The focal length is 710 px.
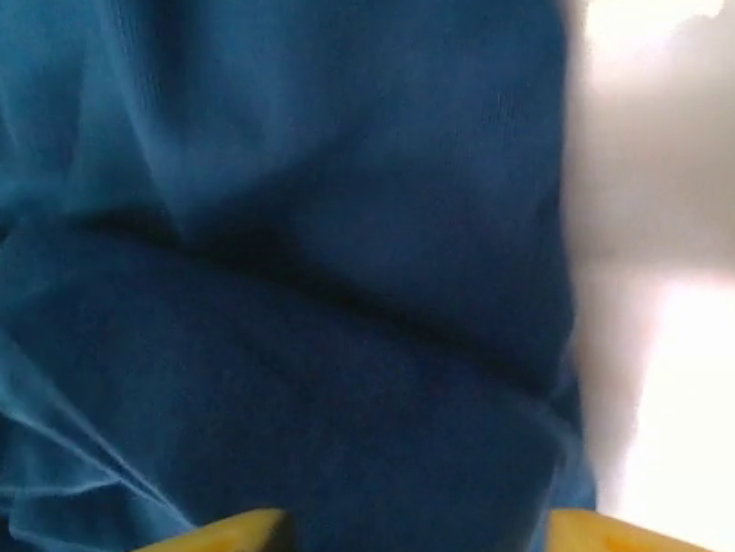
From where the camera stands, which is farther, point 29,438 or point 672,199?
point 29,438

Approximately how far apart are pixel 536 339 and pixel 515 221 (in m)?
0.020

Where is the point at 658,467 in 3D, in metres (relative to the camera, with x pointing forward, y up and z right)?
(0.124, -0.034, 0.052)

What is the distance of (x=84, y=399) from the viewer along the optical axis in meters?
0.113

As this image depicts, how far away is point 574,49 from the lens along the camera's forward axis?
0.320 feet

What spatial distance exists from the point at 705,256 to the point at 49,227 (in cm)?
11.8

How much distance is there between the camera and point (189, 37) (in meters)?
0.102

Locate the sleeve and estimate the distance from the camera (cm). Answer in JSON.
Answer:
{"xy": [379, 449], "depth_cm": 10.7}

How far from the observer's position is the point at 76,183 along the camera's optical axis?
141mm

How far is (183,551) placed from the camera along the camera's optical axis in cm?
7.9

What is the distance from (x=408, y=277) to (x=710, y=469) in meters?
0.061

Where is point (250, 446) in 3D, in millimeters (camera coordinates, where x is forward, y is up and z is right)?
(106, -25, -17)

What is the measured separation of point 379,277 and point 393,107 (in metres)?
0.029

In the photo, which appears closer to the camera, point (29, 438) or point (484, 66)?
point (484, 66)

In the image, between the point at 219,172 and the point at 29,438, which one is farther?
the point at 29,438

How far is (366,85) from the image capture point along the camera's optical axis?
0.102 metres

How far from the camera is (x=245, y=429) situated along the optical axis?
0.108m

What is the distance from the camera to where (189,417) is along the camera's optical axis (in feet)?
0.357
